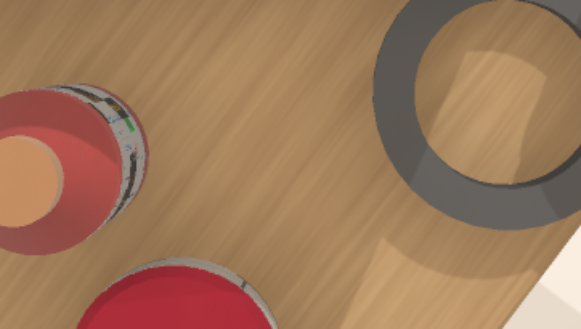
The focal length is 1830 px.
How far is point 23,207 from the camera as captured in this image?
620 millimetres

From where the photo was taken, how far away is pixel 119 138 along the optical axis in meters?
0.681

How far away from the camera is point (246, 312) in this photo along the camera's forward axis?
726 millimetres

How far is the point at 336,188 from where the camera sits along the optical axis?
2.480 feet
